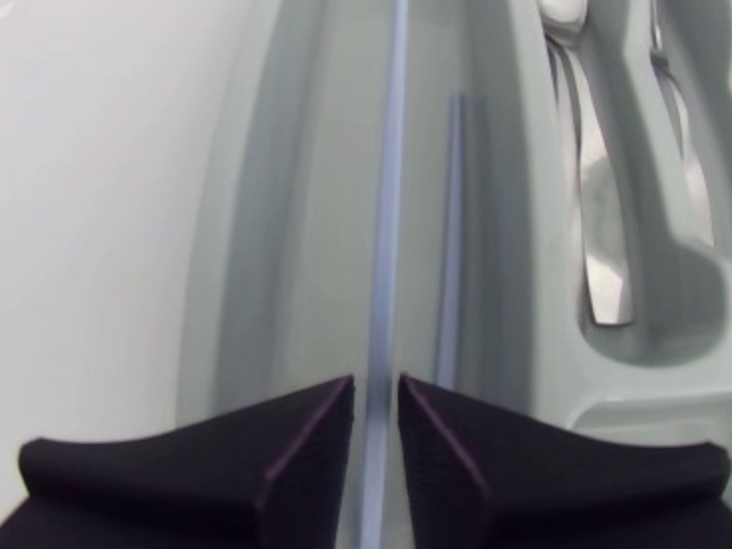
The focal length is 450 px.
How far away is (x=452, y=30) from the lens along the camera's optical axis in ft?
0.602

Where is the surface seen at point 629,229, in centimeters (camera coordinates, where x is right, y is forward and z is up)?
(10.0, 15.1, 1.7)

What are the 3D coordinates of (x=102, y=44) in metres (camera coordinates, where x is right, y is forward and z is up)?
(-0.146, 0.194, 0.125)

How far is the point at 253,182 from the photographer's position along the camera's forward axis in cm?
11.9

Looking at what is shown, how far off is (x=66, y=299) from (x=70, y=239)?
1.01 inches

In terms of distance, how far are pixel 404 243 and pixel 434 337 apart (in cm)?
3.4

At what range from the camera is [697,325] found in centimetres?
10.8

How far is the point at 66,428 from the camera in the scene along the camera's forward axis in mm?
138

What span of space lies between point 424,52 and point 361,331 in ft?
0.404

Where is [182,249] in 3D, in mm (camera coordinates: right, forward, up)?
(-68, 157, 9)

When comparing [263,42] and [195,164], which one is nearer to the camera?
[263,42]

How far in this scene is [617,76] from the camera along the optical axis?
159 mm

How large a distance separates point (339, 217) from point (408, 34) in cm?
9.6

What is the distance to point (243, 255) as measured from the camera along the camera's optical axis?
0.116 m

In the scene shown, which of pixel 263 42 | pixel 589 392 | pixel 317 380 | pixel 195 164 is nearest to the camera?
pixel 589 392

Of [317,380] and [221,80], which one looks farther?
[221,80]

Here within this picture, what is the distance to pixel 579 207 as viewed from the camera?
0.509 feet

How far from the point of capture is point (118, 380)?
0.470 ft

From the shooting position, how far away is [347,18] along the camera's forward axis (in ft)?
0.610

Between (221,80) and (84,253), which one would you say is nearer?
(84,253)

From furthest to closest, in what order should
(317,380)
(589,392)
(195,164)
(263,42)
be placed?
(195,164)
(317,380)
(263,42)
(589,392)

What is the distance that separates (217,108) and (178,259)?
2.66 inches

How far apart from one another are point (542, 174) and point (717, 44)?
167 mm
